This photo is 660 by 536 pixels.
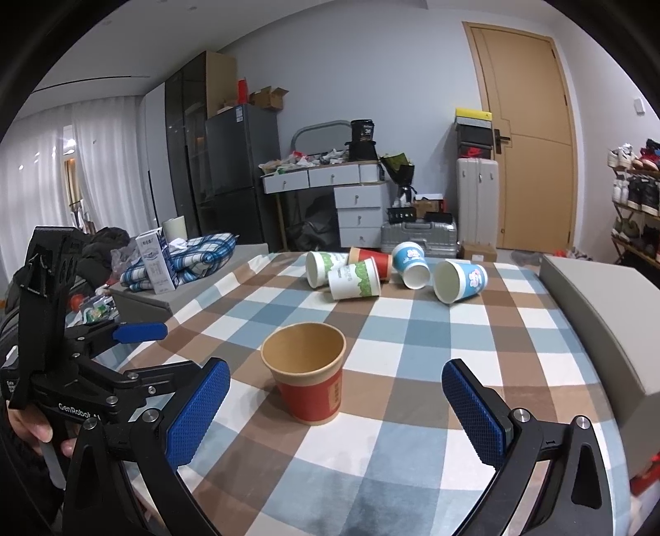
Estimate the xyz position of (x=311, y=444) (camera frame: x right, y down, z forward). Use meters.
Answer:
(-0.023, 0.142, 0.196)

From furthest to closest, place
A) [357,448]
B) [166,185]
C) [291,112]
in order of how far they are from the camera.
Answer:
[166,185] → [291,112] → [357,448]

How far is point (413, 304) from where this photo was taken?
40.7cm

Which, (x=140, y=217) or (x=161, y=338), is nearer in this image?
(x=161, y=338)

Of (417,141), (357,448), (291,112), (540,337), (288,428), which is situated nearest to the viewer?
(357,448)

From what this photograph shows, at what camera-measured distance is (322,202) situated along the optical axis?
6.990ft

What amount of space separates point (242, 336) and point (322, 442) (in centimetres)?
22.2

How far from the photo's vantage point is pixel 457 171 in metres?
1.391

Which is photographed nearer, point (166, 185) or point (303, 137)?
point (303, 137)

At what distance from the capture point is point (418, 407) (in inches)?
8.71

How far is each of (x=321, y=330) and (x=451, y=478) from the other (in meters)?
0.177

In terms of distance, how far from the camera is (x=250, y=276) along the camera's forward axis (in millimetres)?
592

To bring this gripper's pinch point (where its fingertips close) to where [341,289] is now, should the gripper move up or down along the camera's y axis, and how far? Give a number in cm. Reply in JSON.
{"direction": "up", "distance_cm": 3.1}

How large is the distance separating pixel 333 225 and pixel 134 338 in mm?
1902

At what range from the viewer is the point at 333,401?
0.682ft

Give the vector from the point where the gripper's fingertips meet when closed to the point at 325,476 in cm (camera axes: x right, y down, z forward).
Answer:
(-1.1, 11.9, 3.5)

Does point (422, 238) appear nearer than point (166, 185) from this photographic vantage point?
Yes

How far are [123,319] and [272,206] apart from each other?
171.8cm

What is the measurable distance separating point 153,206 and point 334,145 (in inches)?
90.59

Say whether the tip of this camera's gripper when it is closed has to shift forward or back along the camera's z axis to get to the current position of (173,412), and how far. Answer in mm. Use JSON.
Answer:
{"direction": "back", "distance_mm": 65}

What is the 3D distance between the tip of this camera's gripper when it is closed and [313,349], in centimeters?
11.3

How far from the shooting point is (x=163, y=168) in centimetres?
221.4

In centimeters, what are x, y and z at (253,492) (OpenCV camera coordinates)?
(-6.8, 16.9, 14.9)

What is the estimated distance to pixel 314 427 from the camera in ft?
0.704

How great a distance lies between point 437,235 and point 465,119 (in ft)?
2.808

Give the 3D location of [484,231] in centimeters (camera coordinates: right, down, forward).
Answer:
(96.4, -35.6, 144.9)

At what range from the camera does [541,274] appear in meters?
0.427
